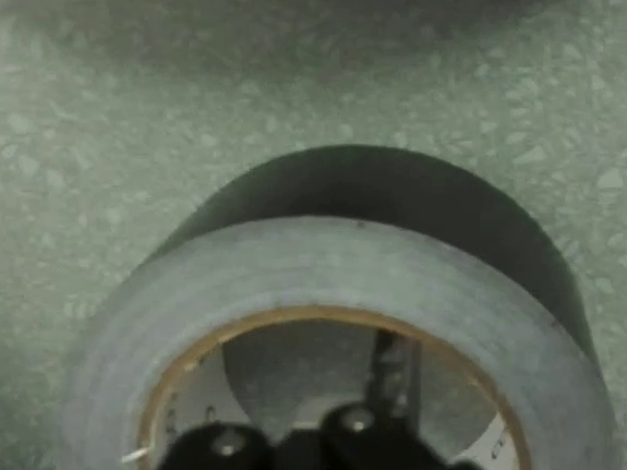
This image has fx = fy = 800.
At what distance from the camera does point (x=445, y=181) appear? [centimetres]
17.4 cm.

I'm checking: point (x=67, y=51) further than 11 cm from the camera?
Yes.

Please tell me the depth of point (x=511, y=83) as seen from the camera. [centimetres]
17.8 cm.

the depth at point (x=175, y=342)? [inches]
6.3 in.

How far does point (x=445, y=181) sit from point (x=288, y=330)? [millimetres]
64 mm.

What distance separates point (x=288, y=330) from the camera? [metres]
0.212 m.

